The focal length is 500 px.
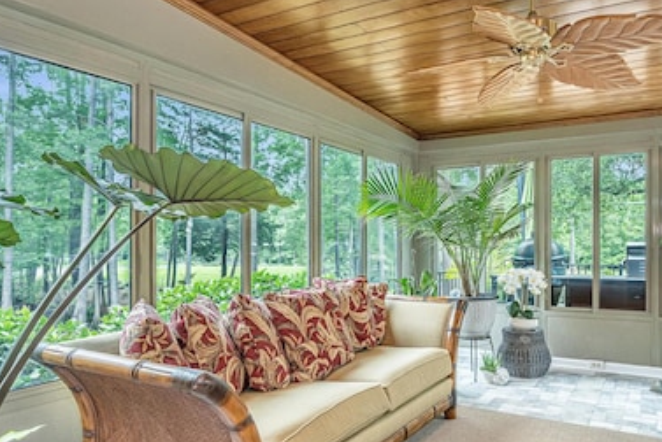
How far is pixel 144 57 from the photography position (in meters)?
2.85

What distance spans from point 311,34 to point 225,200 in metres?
1.78

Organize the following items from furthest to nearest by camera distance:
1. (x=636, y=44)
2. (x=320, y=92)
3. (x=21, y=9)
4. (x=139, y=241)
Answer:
(x=320, y=92) > (x=139, y=241) > (x=21, y=9) > (x=636, y=44)

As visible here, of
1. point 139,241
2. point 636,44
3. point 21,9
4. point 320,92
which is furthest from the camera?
point 320,92

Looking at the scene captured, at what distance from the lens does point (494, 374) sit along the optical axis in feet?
13.1

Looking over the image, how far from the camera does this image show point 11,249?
2.33m

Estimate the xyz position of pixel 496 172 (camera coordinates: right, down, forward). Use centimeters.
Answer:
(145, -42, 419)

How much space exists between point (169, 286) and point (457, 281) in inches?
130

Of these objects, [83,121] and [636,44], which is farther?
[83,121]

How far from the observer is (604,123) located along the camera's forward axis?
14.4 feet

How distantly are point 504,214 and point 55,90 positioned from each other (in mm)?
3261

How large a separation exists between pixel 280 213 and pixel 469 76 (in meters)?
1.67

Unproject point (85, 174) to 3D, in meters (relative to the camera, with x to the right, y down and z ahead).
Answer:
(-0.66, -0.13, 1.48)

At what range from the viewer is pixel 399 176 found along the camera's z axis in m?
5.24

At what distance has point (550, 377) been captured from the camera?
4.09m

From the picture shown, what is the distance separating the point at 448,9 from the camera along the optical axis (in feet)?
8.46

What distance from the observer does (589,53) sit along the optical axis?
2105 millimetres

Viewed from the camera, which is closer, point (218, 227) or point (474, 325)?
point (218, 227)

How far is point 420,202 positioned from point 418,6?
188 cm

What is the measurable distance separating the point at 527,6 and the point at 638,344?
132 inches

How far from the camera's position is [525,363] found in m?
4.05

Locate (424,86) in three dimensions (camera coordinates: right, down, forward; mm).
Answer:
(747, -1047, 3857)

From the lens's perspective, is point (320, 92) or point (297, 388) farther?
point (320, 92)
